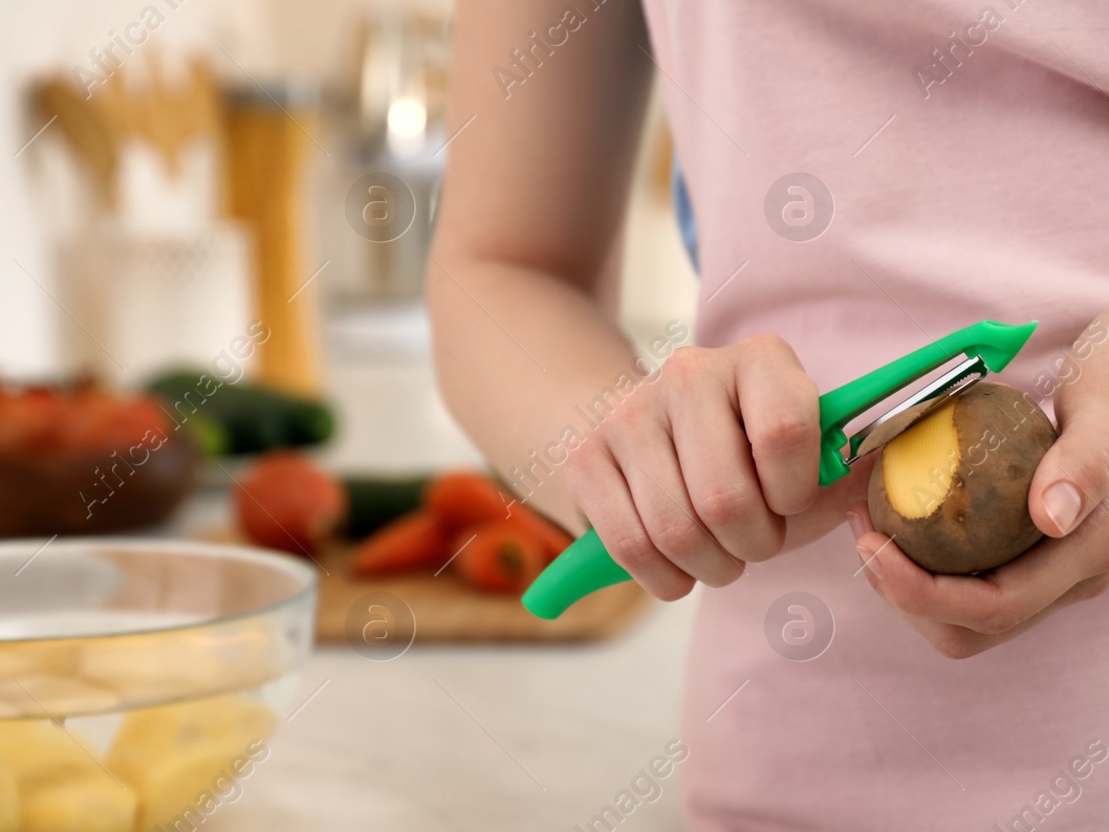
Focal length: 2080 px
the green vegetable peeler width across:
2.5 cm
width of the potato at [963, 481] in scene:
6.3 cm
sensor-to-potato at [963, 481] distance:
65.3 cm
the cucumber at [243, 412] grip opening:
5.0 cm
